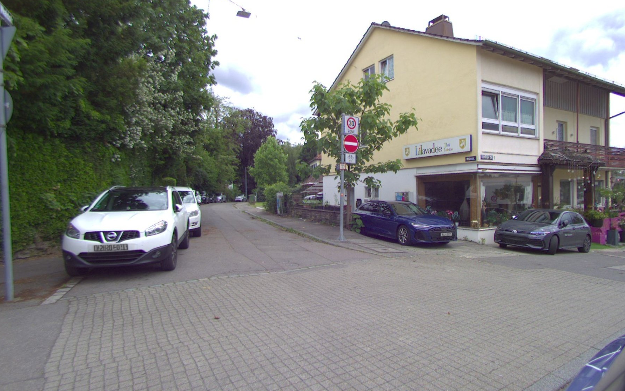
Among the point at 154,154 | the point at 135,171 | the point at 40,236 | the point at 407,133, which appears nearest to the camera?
the point at 40,236

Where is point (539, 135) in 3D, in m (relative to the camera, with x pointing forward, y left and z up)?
(14.69, -9.71, 2.48)

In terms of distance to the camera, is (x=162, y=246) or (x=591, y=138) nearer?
(x=162, y=246)

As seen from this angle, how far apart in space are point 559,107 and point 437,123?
8880mm

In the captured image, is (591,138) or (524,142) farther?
(591,138)

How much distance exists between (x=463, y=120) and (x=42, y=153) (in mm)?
13110

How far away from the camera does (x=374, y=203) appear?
50.4 feet

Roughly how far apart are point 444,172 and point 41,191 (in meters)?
13.1

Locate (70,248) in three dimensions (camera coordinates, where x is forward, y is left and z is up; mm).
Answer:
(5798, 3976, -841)

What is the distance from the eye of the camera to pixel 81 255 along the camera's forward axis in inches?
227

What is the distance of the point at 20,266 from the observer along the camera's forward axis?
22.9 feet

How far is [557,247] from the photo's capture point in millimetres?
10874

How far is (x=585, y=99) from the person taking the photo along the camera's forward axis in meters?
19.5

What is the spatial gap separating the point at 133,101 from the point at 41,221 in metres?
4.03

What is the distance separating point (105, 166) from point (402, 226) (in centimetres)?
938

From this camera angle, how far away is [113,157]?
34.8 ft

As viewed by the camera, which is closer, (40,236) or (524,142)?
(40,236)

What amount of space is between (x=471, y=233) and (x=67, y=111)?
43.1 feet

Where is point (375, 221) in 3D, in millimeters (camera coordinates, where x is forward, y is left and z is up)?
(13337, -2406, -970)

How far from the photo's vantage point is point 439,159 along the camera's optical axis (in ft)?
46.9

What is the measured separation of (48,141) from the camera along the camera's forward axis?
8.08 meters

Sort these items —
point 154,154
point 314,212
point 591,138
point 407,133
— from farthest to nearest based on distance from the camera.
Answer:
1. point 591,138
2. point 314,212
3. point 407,133
4. point 154,154

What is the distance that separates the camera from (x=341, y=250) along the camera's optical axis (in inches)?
372
